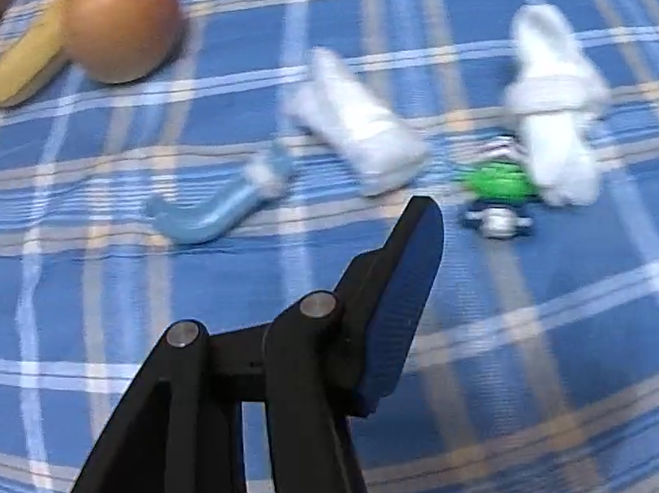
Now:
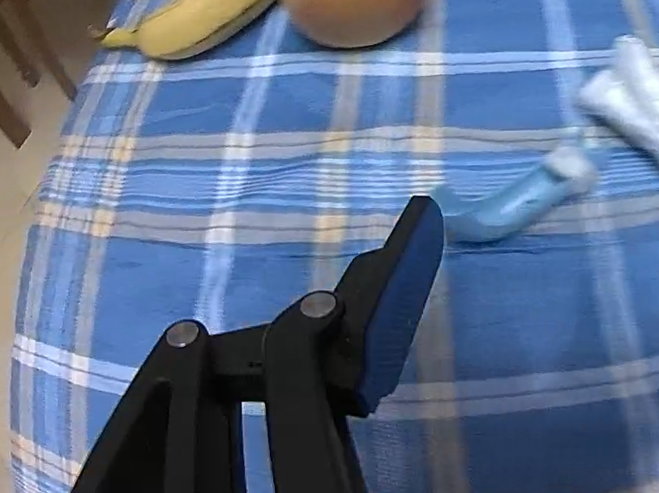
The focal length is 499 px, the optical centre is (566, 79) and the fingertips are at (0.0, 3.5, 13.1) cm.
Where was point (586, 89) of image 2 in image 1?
[293, 101]
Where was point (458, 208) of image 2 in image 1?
[177, 215]
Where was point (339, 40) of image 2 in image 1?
[110, 77]
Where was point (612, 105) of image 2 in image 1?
[309, 115]
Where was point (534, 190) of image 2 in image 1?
[237, 197]
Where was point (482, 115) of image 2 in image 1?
[210, 132]
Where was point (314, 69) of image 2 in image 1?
[99, 103]
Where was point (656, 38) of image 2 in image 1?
[386, 43]
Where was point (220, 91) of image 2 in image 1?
[37, 130]
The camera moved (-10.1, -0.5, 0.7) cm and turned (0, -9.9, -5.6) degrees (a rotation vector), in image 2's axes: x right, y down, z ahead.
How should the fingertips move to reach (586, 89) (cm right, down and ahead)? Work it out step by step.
In image 1: (293, 101)
Lens distortion: too large to triangulate
Estimated depth ≈ 22.1 cm
Right of the camera = (x - centre x) * depth / focal length = (586 - 566) * 22.1 / 499 = 0.9 cm
Down from the camera = (y - centre y) * depth / focal length = (89 - 79) * 22.1 / 499 = 0.4 cm
From the fingertips = (right, down, depth) - fingertips = (0.9, 0.4, 22.1) - (0.0, 3.5, 13.1) = (0.9, -3.1, 9.0) cm
Between the fingers? no
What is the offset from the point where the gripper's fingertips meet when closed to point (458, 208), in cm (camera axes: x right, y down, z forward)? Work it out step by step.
In image 1: (177, 215)
Lens distortion: too large to triangulate
Estimated depth ≈ 18.0 cm
Right of the camera ≈ -4.0 cm
Down from the camera ≈ 4.8 cm
From the fingertips = (right, down, depth) - fingertips = (-4.0, 4.8, 18.0) - (0.0, 3.5, 13.1) = (-4.0, 1.3, 4.9) cm
Between the fingers? no
